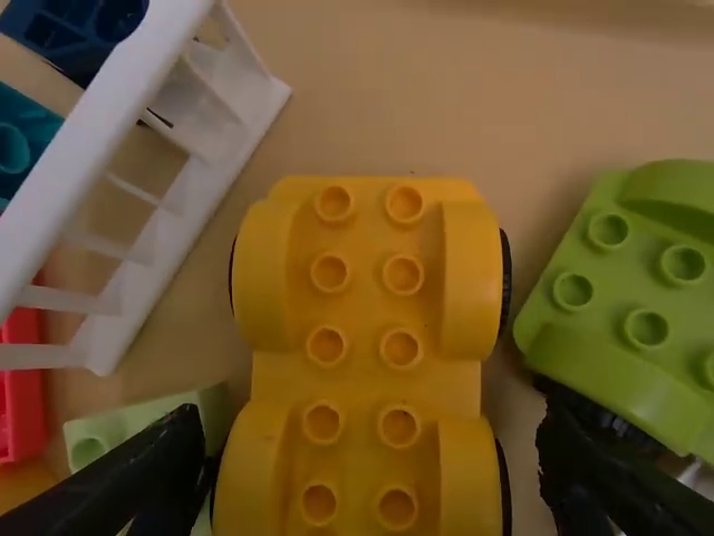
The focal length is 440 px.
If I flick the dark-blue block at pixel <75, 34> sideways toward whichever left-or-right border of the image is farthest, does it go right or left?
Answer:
right
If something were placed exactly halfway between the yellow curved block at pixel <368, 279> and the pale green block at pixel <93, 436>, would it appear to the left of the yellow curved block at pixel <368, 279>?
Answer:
yes
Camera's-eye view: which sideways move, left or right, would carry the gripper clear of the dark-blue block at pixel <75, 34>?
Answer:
right
